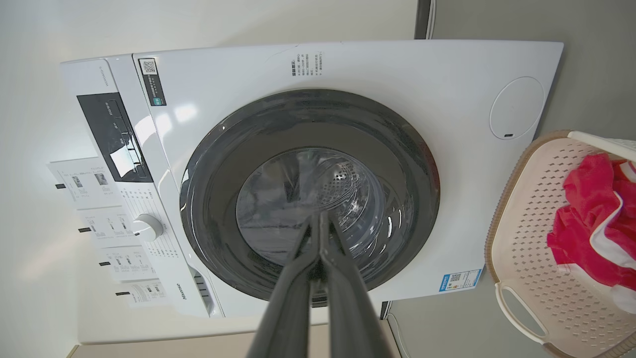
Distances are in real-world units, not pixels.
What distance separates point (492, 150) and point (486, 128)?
5.5cm

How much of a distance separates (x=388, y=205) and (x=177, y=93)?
0.445 meters

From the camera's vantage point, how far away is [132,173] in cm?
49.5

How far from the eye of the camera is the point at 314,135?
0.428 meters

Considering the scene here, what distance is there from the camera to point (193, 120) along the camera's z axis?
0.422m

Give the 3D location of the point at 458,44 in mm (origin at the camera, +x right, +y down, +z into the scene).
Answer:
(243, -268, 414)

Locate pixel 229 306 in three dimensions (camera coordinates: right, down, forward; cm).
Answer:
(-25.3, 30.2, 67.8)

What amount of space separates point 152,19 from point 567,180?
1182mm

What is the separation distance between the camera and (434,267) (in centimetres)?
65.7

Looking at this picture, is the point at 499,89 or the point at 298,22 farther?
the point at 298,22

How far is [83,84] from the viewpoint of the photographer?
40.6cm

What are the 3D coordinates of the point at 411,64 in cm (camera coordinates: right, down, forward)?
(15.9, -23.3, 41.7)

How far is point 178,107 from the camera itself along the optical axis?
413 mm

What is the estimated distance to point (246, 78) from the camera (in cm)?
39.7

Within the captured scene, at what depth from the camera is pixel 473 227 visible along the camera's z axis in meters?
0.605

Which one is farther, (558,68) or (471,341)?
(471,341)

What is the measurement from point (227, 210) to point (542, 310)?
1.982 feet

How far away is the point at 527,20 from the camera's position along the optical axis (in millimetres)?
504

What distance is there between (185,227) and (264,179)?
18.2 centimetres

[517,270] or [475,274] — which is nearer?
[517,270]

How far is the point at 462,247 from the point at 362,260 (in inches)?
10.82
